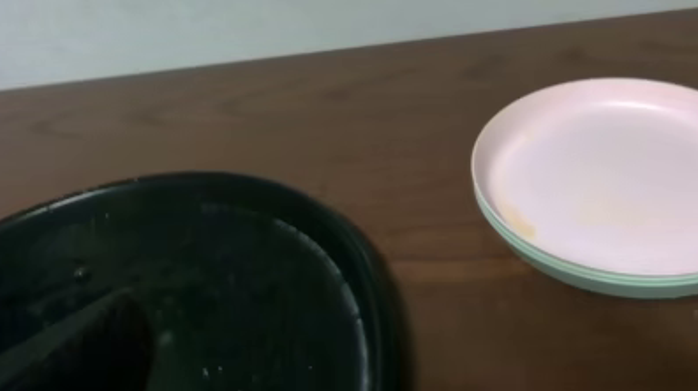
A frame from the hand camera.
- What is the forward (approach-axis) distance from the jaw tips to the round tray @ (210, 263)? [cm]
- about 21.4 centimetres
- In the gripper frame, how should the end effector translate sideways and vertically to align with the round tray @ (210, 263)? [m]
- 0.130 metres to the left, 0.160 metres down
